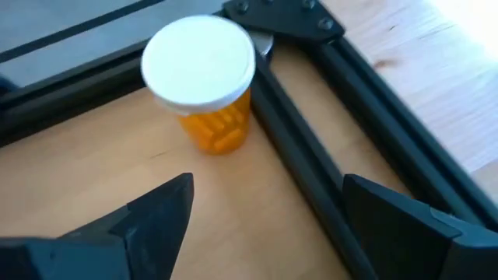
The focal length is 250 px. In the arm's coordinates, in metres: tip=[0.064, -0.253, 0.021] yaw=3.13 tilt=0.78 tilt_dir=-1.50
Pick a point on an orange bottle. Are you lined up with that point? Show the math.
Orange bottle: pixel (204, 82)
Going straight down, the gripper lands at: (270, 197)
Offset right in the picture ~ -0.024 m
Offset up in the picture ~ 0.031 m
Picture right, in the arm's axes = (cos(yaw), sin(yaw)) = (cos(3.13), sin(3.13)) = (-1.000, 0.012)
Picture up, in the arm's axes = (-sin(yaw), cos(yaw)) = (-0.012, -1.000)
Move = offset right * picture right + offset up * picture up = -0.024 * (-1.000, 0.012) + 0.031 * (-0.012, -1.000) = (0.024, -0.031) m
Goal = tip + move = (0.064, -0.253) + (0.024, -0.031) = (0.088, -0.284) m
Length of the move = sqrt(0.024**2 + (-0.031)**2) = 0.039 m
Lined up (within 0.02 m)? 0.039 >= 0.02, so no
